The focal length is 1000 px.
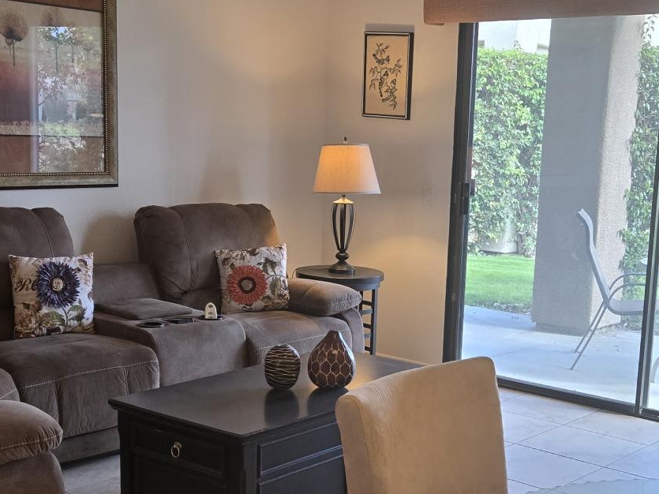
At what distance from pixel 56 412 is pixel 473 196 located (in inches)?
110

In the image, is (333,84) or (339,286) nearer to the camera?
(339,286)

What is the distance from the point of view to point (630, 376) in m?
5.25

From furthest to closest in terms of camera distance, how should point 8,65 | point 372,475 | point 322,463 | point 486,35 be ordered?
point 486,35 > point 8,65 > point 322,463 > point 372,475

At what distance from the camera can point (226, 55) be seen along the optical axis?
5770mm

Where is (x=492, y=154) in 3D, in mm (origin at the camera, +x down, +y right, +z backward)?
(-525, 934, -5681)

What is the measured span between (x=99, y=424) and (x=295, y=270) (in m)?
2.06

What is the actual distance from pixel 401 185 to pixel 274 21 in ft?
4.01

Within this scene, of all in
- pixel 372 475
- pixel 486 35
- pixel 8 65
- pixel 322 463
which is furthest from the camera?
pixel 486 35

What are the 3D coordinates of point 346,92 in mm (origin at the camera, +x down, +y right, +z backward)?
(-952, 109, -6262)

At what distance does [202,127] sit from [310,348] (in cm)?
155

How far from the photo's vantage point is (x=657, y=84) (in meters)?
4.99

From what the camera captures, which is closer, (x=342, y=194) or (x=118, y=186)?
(x=118, y=186)

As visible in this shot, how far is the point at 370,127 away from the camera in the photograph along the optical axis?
20.1 ft

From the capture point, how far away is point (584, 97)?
209 inches

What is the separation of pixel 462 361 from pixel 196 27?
3901mm

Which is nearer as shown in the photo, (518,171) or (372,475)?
(372,475)

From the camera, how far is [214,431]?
311cm

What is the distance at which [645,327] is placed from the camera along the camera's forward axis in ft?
16.8

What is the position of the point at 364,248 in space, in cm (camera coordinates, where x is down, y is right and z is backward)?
(2, 22, -620)

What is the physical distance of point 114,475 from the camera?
4.09 meters

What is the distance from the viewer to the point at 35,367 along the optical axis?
12.8 ft

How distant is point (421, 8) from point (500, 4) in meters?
0.62
